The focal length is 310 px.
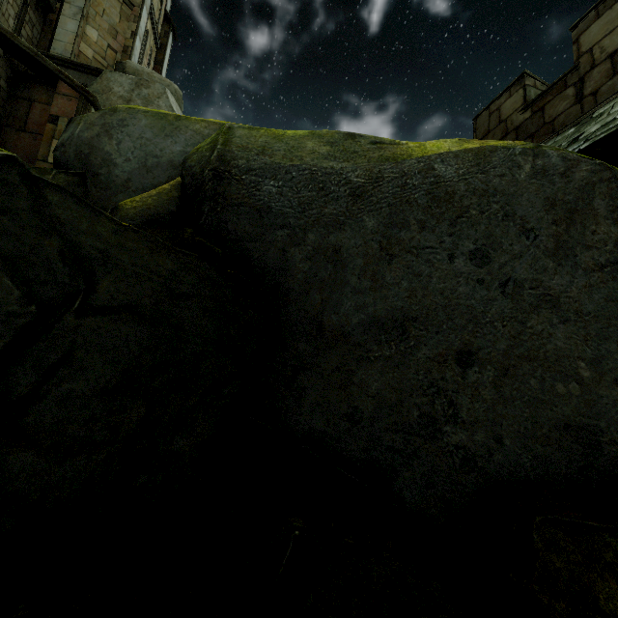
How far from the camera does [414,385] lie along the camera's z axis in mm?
2994

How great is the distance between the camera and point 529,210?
303 centimetres

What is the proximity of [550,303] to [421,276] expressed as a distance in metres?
1.21

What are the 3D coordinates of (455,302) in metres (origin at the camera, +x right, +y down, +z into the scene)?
(1.44, -0.06, 3.04)

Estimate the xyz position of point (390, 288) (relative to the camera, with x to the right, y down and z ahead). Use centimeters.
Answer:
(83, -21, 316)

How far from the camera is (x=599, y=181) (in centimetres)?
304

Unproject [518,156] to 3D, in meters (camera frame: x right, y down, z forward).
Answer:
(2.11, -1.54, 3.12)

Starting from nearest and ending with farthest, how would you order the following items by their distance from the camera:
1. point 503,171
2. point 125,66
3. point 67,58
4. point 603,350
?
point 603,350, point 503,171, point 67,58, point 125,66

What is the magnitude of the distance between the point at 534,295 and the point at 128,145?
5659 mm

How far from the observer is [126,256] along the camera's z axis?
1.82 meters

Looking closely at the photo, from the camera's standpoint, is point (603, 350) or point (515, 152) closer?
point (603, 350)

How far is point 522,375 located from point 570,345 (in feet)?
1.72

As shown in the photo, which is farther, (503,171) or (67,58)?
(67,58)

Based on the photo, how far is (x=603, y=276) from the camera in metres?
2.93

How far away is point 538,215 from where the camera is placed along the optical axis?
301cm

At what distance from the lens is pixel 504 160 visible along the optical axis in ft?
10.3

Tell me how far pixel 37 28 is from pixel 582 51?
17.2m

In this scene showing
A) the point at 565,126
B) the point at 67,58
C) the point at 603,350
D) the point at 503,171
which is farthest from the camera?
the point at 67,58

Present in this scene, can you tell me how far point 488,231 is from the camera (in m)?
3.06

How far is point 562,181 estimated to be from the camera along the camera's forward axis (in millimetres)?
3027

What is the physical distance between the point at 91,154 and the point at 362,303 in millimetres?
4595

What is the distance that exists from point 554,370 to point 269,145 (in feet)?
11.9
